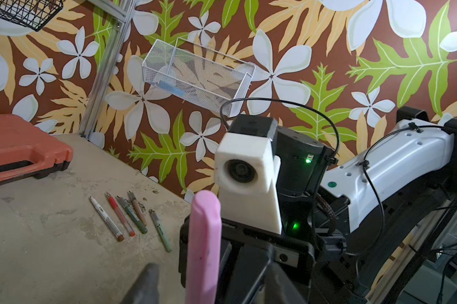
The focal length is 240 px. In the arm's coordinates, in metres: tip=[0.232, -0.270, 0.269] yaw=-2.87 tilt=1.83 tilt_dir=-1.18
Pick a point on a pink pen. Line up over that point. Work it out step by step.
Pink pen: pixel (204, 219)
Spot straight below the gripper: (211, 277)
Error right in the image ≈ -0.012 m
Error up in the image ≈ -0.003 m
Image right, in the arm's axes = (cos(yaw), sin(yaw)) = (cos(-2.87), sin(-2.87)) = (-0.963, -0.268)
Image up, in the arm's axes = (-sin(yaw), cos(yaw)) = (0.268, -0.963)
Move = error right × image right + error up × image up = -0.012 × (-0.963, -0.268) + (-0.003) × (0.268, -0.963) = (0.011, 0.006) m
Goal = tip + move = (0.232, -0.270) + (0.011, 0.006) = (0.243, -0.264) m
Length of the move = √(0.011² + 0.006²) = 0.013 m
Lined up to begin with (within 0.02 m)? 0.013 < 0.02, so yes
